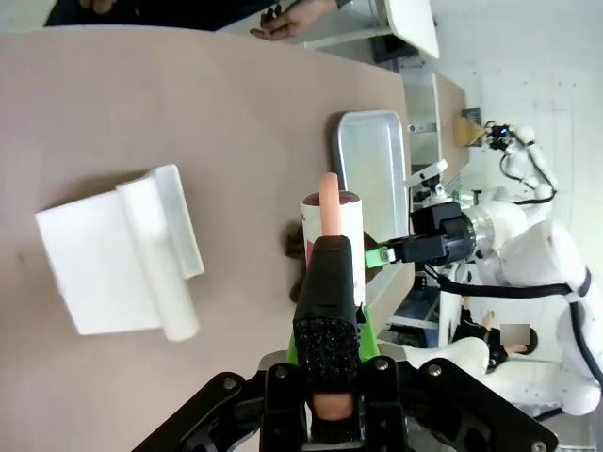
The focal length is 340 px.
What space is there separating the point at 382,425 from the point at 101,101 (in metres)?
0.291

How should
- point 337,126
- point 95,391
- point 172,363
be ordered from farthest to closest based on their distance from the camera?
point 337,126, point 172,363, point 95,391

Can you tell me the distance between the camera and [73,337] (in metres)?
0.224

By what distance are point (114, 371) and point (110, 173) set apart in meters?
0.172

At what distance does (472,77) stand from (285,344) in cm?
367.2

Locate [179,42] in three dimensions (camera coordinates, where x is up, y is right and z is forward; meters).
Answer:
(0.198, -0.127, 0.279)

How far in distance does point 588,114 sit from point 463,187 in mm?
1627

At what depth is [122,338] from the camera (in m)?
0.263

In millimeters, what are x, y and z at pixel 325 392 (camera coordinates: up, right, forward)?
(-49, 6, 105)

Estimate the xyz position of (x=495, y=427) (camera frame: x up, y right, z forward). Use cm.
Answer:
(-5.2, 5.3, 7.6)

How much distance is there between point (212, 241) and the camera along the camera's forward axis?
0.345 metres

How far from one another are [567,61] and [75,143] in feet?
12.880

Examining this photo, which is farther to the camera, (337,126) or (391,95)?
(391,95)

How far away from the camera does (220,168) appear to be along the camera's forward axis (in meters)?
0.347

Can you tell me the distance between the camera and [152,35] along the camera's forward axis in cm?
25.2

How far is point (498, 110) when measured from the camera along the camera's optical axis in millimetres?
2990

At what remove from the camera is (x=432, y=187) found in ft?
1.573

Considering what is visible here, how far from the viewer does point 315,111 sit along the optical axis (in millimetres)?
483

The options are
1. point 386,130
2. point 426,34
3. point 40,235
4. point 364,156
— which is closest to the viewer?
point 40,235

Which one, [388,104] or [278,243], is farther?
[388,104]

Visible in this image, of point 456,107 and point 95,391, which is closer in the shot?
point 95,391

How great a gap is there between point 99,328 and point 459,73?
12.746 feet

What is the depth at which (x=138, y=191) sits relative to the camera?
0.181 meters
